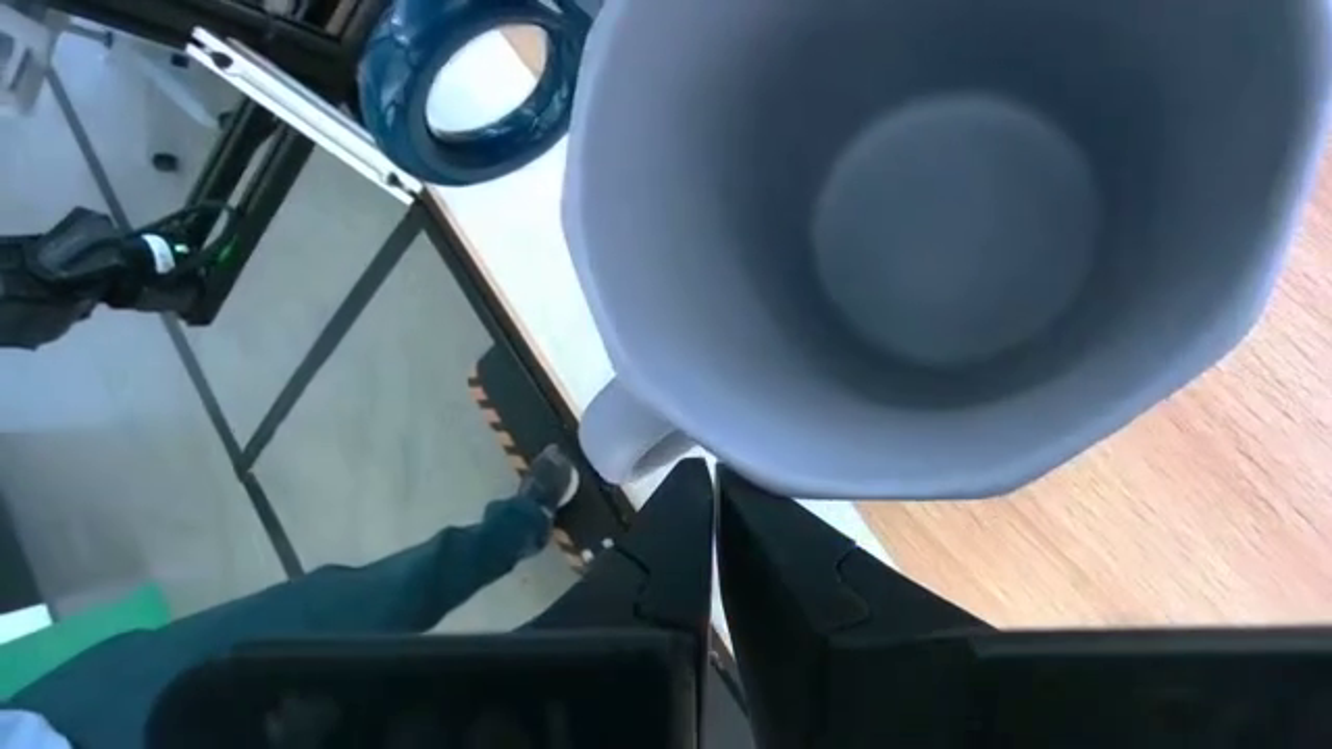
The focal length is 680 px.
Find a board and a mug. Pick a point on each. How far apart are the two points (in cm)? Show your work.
Board: pixel (1231, 479), depth ~ 14.1 cm
Mug: pixel (939, 229), depth ~ 14.7 cm
Offset in the image plane ~ 8.0 cm
Depth offset = 14.7 - 14.1 = 0.6 cm
Total distance = sqrt(offset in the image plane**2 + depth offset**2) = sqrt(8.0**2 + 0.6**2) = 8.0 cm
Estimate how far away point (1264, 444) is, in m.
0.138
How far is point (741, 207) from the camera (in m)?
0.131
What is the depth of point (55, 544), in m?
2.819
